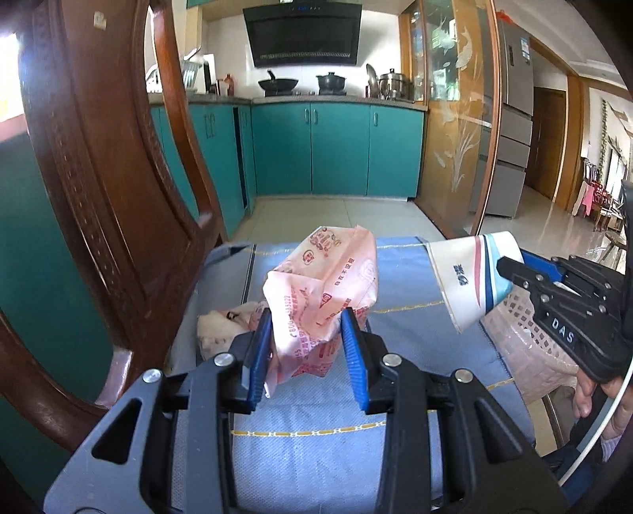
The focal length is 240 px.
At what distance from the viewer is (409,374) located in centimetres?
6.5

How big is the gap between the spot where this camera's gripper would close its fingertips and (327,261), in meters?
0.040

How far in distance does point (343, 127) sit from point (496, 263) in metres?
1.649

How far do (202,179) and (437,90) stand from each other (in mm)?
1710

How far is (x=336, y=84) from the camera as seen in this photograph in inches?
60.96

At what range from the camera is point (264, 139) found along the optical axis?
159.5 centimetres

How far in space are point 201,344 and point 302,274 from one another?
0.156 metres

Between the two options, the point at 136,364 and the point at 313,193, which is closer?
the point at 136,364

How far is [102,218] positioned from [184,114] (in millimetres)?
239

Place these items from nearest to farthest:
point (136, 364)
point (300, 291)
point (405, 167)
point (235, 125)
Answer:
point (300, 291)
point (136, 364)
point (235, 125)
point (405, 167)

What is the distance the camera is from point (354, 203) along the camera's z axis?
1.787 m

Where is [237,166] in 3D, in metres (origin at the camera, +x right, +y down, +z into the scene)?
(-0.411, -0.519, 1.331)

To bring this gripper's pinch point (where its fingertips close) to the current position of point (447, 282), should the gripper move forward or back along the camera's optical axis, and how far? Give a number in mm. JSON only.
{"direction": "forward", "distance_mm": 57}

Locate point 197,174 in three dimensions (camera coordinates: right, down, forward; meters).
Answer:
(-0.175, -0.128, 0.346)

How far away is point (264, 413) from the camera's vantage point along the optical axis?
202mm

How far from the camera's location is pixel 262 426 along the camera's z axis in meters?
0.189

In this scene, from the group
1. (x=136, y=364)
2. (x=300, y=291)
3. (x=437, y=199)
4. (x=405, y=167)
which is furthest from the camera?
(x=405, y=167)

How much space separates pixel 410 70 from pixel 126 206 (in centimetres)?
238.3

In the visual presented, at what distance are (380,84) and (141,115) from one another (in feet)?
6.473

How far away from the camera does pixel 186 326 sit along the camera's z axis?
9.10 inches

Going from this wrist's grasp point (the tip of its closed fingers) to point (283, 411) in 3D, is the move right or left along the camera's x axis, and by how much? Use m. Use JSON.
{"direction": "left", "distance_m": 0.023}

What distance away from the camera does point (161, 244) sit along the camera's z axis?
232 millimetres

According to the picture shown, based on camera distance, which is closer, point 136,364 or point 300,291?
point 300,291

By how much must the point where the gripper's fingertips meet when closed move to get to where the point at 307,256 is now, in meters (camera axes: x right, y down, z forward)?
(0.001, -0.033, 0.021)

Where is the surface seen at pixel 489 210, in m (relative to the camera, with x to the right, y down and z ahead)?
(1.580, -0.377, 1.645)

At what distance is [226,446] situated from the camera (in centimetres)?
4.3

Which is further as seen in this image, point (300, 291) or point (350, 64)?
point (350, 64)
